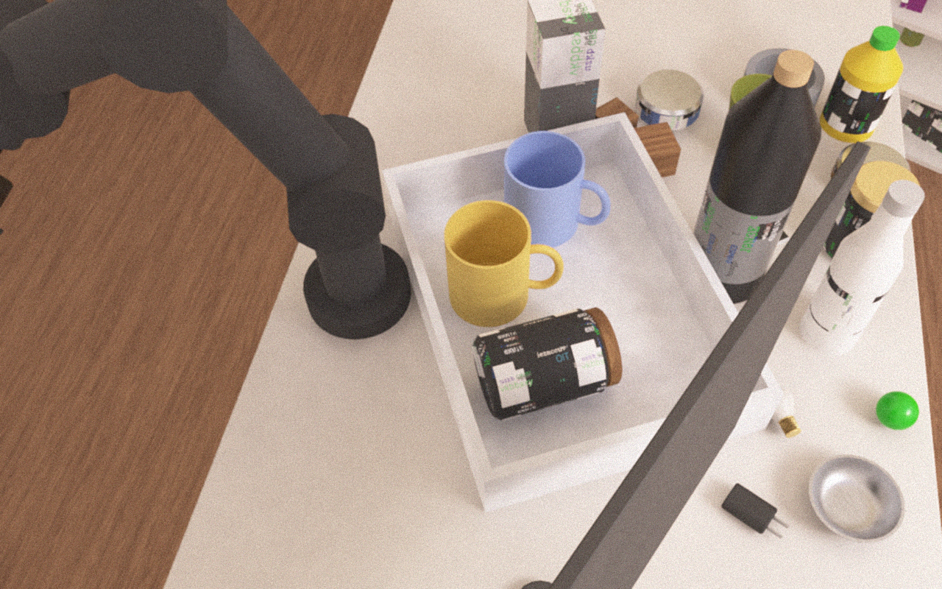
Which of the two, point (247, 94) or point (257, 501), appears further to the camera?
point (257, 501)

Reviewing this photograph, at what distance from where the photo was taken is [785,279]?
18.14 inches

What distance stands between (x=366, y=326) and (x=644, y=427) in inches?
12.49

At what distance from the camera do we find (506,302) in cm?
95.7

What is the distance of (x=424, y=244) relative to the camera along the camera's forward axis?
3.474 feet

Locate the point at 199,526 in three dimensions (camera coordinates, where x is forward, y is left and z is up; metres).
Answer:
(0.873, 0.265, -0.226)

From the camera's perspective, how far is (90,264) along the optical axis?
86.30 inches

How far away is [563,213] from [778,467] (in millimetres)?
352

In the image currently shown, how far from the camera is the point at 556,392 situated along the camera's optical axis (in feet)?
2.875

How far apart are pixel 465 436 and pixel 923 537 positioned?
444mm

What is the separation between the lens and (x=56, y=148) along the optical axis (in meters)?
2.421

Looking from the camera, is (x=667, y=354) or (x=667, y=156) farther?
(x=667, y=156)

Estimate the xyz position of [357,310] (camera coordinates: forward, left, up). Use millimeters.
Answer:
(969, 123, -17)

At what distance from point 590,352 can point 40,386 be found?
1.569 m

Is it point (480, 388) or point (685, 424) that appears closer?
point (685, 424)

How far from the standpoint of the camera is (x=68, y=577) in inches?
69.04

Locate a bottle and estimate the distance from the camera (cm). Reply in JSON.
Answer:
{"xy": [862, 87], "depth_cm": 106.5}

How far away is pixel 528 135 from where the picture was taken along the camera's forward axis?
101.3 cm
